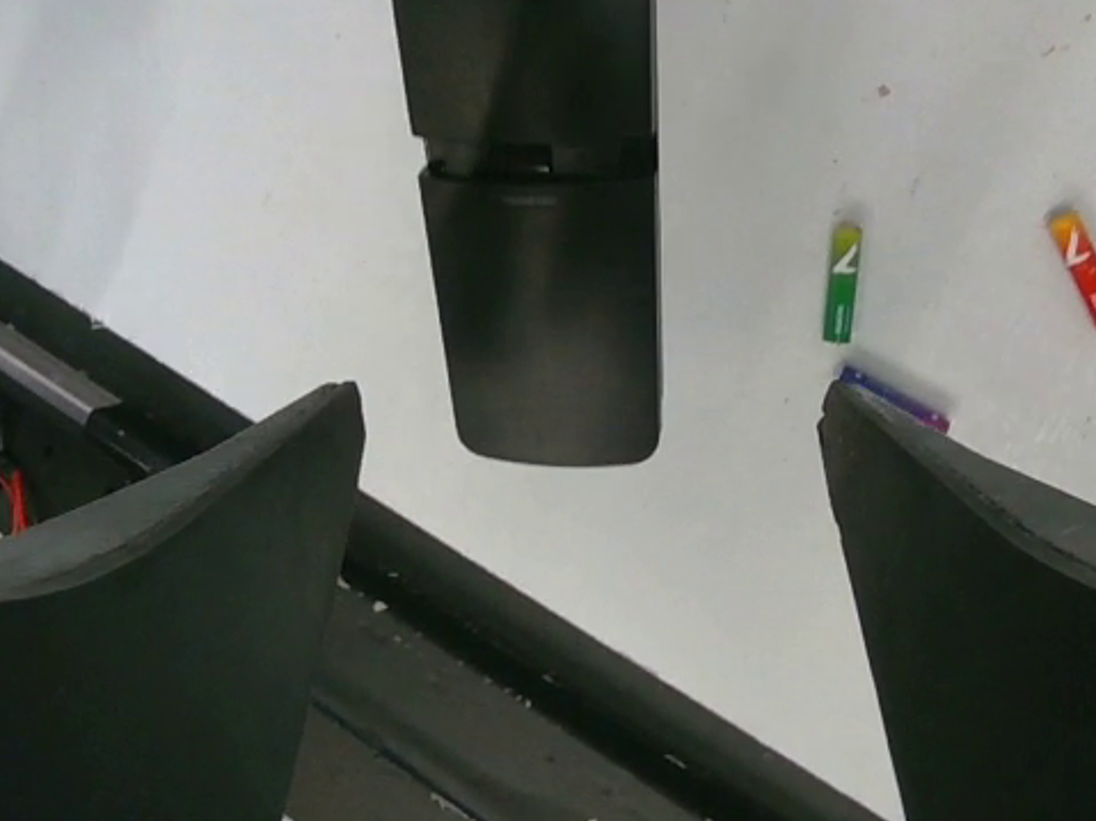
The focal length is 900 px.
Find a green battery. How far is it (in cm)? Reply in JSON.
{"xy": [847, 234], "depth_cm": 32.9}
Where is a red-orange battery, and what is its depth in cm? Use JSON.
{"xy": [1067, 227], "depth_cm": 30.6}
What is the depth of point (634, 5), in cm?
12.6
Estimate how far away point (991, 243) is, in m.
0.32
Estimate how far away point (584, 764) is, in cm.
37.7
